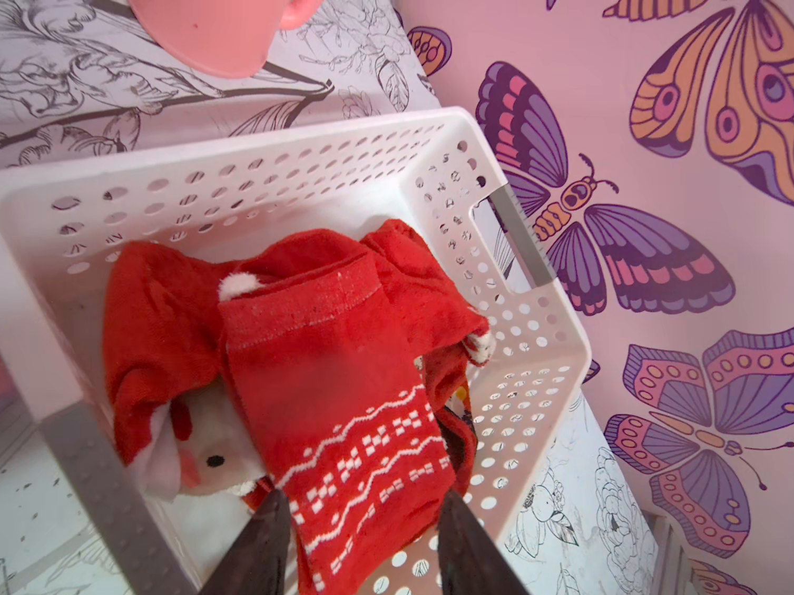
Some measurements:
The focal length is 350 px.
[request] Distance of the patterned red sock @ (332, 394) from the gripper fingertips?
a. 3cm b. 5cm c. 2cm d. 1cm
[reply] b. 5cm
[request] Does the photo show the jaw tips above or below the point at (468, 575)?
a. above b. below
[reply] a. above
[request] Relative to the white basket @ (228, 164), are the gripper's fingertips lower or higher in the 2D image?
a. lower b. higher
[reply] a. lower
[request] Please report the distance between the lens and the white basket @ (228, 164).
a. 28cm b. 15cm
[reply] b. 15cm
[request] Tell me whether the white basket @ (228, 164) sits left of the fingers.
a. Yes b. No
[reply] a. Yes
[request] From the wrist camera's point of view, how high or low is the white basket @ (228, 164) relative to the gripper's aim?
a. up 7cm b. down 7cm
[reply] a. up 7cm
